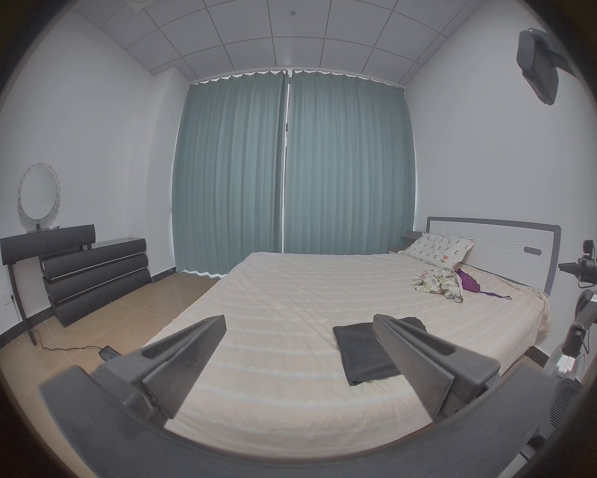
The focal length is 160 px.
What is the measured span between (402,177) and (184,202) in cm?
296.1

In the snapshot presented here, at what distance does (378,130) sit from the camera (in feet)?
5.816

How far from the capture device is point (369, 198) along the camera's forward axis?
6.241 feet

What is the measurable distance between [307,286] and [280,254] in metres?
0.771

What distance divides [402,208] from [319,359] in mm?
2198

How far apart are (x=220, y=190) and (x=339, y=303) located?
187.8 centimetres

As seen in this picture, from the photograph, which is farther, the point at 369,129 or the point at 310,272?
the point at 369,129

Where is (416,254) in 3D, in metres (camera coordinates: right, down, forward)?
(1.220, 0.159, 1.424)

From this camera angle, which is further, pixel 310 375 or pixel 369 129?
pixel 369 129

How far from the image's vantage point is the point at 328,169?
72.74 inches

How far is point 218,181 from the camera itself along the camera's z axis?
1.841 meters

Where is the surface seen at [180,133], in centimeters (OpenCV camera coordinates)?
(-166.3, -149.8, 171.7)

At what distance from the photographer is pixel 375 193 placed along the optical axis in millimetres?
1895

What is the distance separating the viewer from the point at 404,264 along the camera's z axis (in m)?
1.261

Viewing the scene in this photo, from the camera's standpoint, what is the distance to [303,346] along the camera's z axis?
0.417 meters

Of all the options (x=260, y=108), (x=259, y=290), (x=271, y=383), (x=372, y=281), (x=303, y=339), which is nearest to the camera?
(x=271, y=383)

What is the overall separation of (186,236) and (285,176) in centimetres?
153.3

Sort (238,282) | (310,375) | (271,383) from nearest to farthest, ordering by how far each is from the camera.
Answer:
(271,383)
(310,375)
(238,282)

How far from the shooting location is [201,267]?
2.001 meters

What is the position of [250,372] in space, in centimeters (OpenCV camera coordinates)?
(-11.3, 31.9, 30.8)

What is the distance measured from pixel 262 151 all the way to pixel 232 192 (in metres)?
0.634

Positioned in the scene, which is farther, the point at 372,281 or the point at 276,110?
the point at 276,110

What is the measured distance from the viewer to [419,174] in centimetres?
174.0
